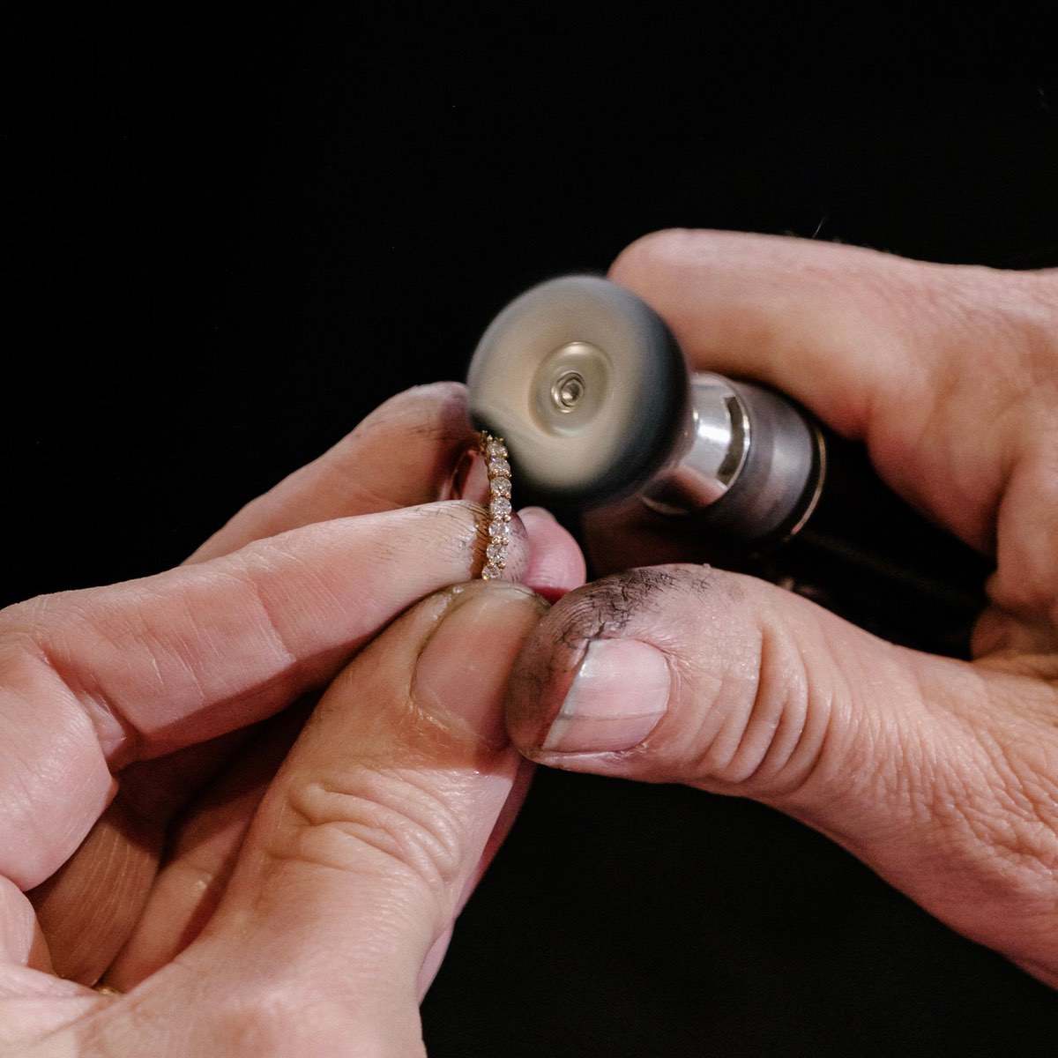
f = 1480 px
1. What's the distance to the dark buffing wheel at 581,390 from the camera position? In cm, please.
Its depth is about 14.1cm.
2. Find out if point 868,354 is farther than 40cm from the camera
no
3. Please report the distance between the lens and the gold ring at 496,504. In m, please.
About 0.153m from the camera.
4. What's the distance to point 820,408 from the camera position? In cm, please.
About 18.4cm from the camera.
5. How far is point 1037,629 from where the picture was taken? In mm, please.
I'd estimate 165mm.
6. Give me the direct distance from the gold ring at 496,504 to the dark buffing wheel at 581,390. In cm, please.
Looks like 1.8cm.
